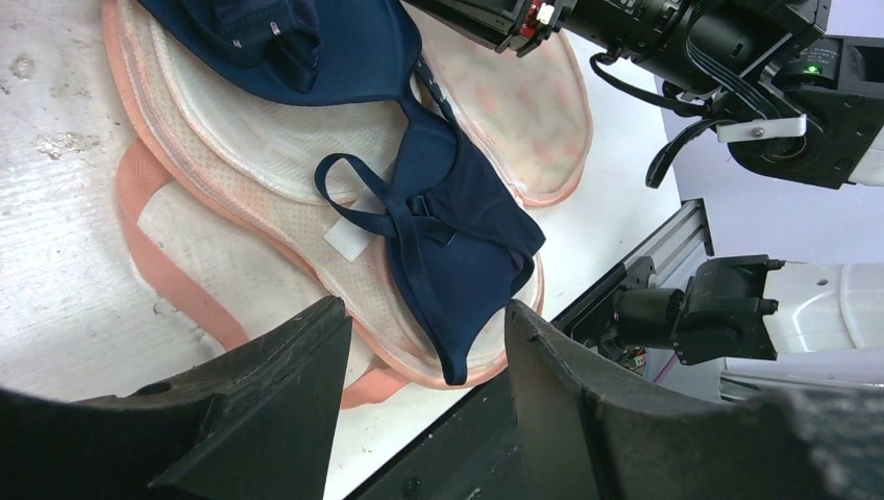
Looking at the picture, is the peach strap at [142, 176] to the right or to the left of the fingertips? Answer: Left
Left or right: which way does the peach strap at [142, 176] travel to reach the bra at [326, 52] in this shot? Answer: Right
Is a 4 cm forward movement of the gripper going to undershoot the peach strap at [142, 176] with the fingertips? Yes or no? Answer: Yes
